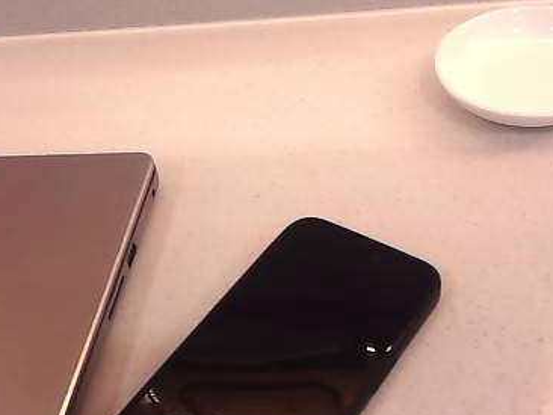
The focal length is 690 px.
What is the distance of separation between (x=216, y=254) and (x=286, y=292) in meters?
0.053

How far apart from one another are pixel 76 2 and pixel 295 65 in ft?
0.571

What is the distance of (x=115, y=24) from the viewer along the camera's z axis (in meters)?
0.513

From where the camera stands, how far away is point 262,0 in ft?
1.596

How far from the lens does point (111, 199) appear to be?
351 mm

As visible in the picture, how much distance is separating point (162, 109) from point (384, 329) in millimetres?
224

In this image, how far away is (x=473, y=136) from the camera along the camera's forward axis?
38.0 centimetres

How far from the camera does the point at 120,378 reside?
0.297 meters

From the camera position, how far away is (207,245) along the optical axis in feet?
1.144

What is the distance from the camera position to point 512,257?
31.7 cm

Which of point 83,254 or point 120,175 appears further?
point 120,175

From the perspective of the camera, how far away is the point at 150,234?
0.360 metres

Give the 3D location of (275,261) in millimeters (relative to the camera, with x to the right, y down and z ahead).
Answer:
(0, 25, 320)

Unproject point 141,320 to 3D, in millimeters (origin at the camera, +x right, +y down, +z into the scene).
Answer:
(-64, 53, 319)

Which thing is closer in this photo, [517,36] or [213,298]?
[213,298]

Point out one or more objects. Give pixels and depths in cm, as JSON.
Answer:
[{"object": "phone", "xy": [265, 387], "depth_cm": 27.3}, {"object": "white dish", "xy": [534, 61], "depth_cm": 41.2}, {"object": "table", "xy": [550, 355], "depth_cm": 27.9}]

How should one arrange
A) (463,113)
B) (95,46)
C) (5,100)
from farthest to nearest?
(95,46), (5,100), (463,113)

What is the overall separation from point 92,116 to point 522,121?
257 millimetres
